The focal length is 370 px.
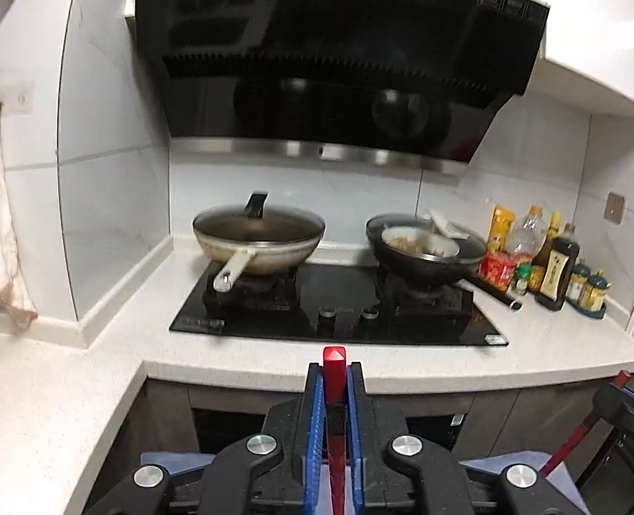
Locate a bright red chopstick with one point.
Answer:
(338, 499)

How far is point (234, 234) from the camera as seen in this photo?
816 mm

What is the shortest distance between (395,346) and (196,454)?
17.66 inches

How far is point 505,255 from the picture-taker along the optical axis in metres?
1.089

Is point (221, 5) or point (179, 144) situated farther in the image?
point (179, 144)

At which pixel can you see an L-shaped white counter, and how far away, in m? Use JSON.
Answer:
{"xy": [51, 416], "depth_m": 0.436}

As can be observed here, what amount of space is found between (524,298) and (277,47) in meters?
0.990

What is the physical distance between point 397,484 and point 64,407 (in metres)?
0.614

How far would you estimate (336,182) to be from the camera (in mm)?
1118

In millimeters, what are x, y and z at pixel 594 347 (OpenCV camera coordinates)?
(736, 230, 761)

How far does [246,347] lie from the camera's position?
0.699 meters

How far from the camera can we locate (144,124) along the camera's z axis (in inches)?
33.28

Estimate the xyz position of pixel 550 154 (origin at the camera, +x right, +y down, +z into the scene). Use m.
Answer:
(0.821, -0.380, 1.088)

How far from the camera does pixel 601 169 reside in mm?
997

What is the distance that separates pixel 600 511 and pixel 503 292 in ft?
3.960

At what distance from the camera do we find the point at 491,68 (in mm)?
681

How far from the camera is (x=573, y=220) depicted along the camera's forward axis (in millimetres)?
1171

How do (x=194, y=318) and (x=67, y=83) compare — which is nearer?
(x=67, y=83)

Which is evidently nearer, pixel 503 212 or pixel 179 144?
pixel 179 144
